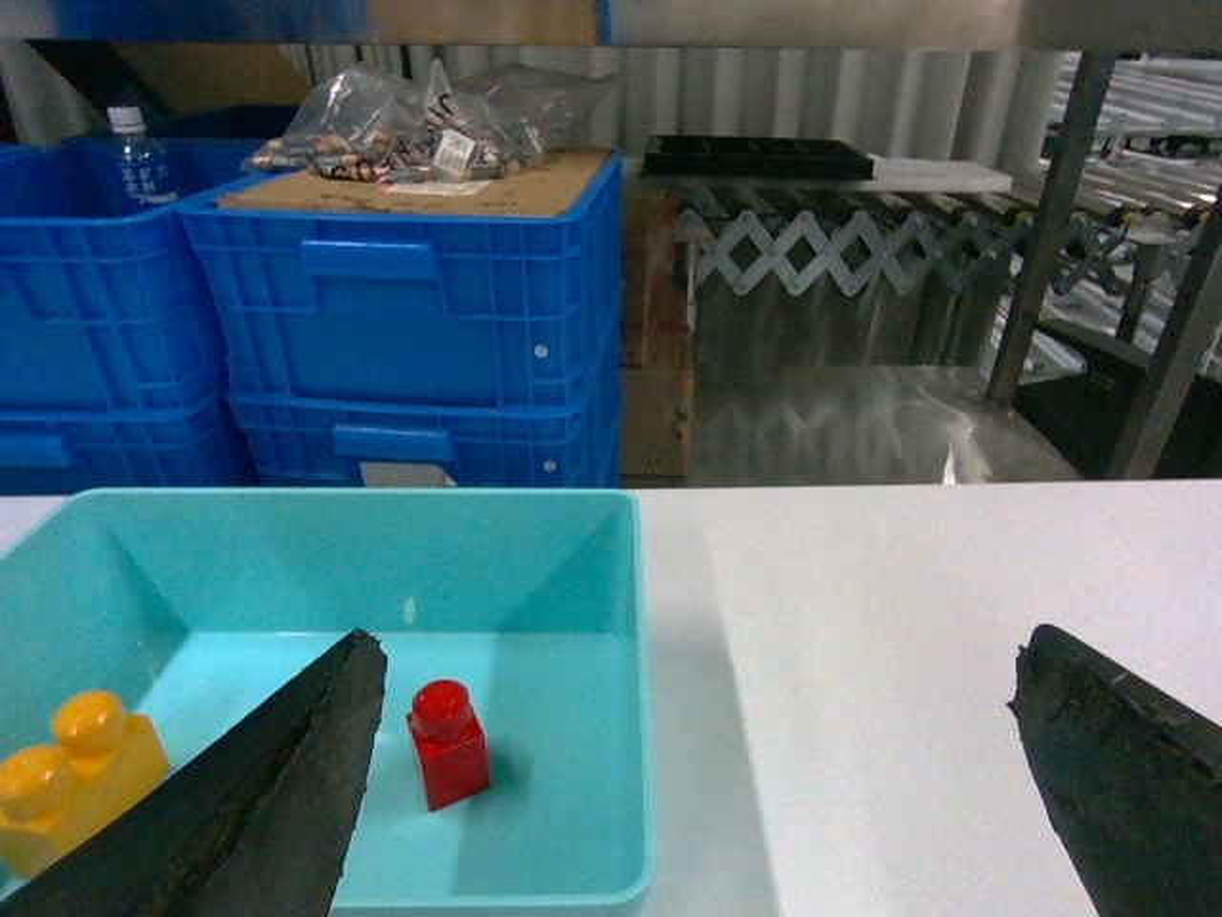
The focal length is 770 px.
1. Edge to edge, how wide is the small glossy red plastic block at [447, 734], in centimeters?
3.2 cm
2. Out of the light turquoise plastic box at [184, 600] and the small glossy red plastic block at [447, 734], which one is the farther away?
the light turquoise plastic box
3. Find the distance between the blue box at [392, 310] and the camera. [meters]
0.617 m
